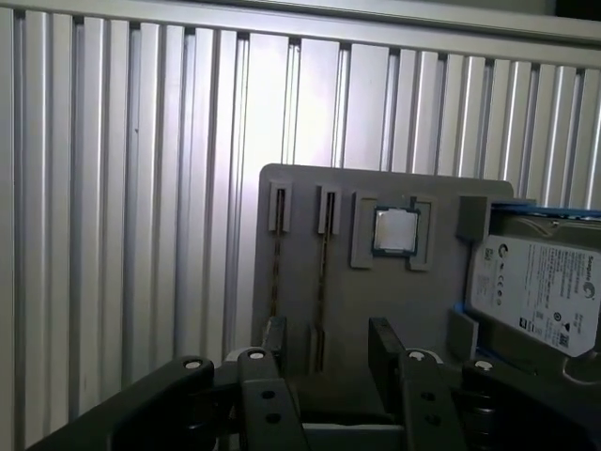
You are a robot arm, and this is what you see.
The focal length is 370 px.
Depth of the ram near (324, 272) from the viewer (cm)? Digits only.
28.9
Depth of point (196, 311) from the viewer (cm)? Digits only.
29.4
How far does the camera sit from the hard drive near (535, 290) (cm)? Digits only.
22.3
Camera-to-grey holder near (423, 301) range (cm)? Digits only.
29.9
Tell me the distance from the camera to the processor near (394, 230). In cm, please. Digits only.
28.1
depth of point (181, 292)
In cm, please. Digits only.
29.2
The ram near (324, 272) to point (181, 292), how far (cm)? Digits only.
11.4
